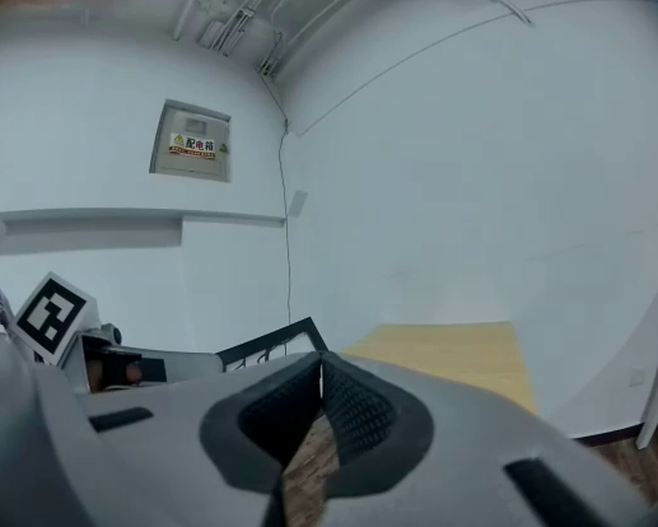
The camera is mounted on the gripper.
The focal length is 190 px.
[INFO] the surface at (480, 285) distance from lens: 26 inches.
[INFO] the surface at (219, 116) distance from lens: 40 inches.
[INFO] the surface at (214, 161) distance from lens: 39 inches.
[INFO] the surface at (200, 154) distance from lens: 36 inches.
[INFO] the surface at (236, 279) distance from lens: 40 inches.
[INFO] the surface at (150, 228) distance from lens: 31 inches.
